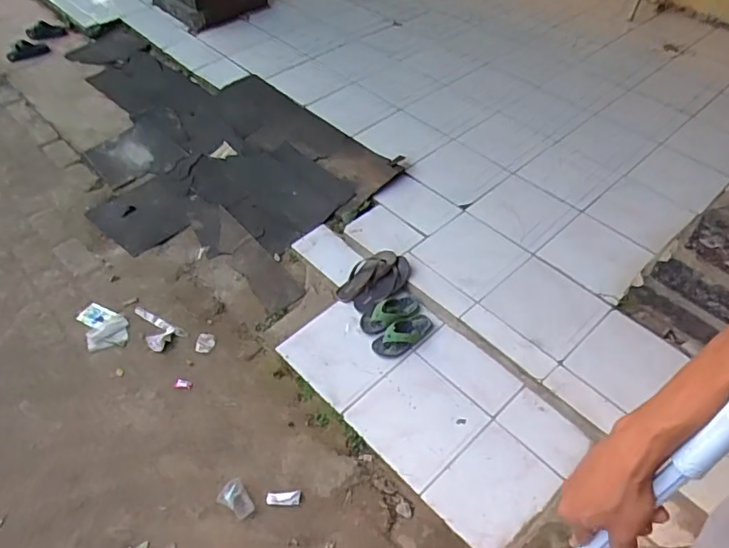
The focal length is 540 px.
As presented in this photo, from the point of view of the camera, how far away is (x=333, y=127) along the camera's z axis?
7.196ft

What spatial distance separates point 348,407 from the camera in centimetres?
149.1

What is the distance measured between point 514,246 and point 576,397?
559 millimetres

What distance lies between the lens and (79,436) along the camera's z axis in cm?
140.9

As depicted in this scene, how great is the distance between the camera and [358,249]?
1.795 meters

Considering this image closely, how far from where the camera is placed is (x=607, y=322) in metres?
1.607

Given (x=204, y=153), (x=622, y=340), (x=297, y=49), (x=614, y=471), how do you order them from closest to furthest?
(x=614, y=471)
(x=622, y=340)
(x=204, y=153)
(x=297, y=49)

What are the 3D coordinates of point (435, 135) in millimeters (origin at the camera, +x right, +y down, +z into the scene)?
(283, -548, 2160)

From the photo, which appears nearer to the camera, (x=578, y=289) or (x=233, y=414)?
(x=233, y=414)

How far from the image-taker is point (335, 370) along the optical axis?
156.2cm

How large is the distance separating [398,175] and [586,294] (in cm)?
77.9

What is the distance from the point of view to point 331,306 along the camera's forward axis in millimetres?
1696

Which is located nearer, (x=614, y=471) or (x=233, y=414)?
(x=614, y=471)

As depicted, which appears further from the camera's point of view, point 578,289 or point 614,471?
point 578,289

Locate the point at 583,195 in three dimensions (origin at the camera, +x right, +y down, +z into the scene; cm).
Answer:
(78.5, -28.2, 194.7)

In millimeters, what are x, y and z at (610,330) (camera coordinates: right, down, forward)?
(721, 166, 1589)

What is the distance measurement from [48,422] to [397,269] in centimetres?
106.5

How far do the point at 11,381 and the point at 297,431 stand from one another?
82.1cm

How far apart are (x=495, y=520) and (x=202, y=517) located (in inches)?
27.73

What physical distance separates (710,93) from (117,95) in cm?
262.8

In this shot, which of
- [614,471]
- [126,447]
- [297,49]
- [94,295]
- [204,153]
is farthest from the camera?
[297,49]

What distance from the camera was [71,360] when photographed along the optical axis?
1.570 m

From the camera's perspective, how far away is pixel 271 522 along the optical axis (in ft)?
4.259
